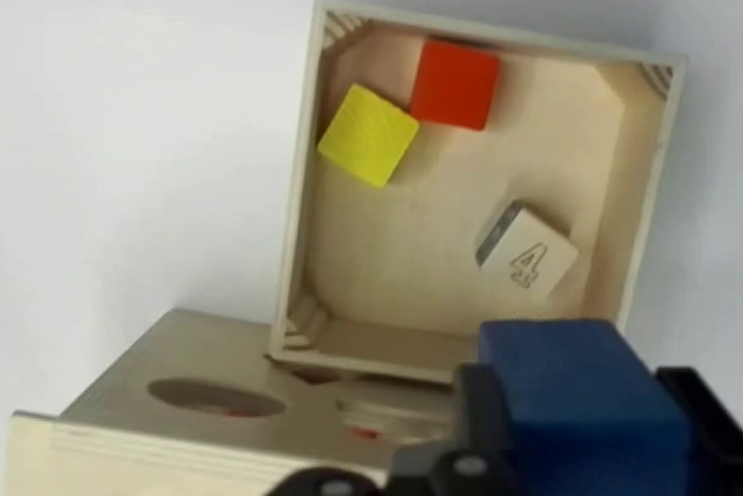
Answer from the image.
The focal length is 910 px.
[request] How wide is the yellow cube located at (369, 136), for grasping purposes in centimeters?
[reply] 3.0 cm
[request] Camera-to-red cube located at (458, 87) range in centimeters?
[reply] 34.8 cm
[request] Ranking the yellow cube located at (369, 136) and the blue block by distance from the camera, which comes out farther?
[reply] The yellow cube
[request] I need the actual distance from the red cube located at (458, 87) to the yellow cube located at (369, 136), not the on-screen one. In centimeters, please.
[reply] 3.9 cm
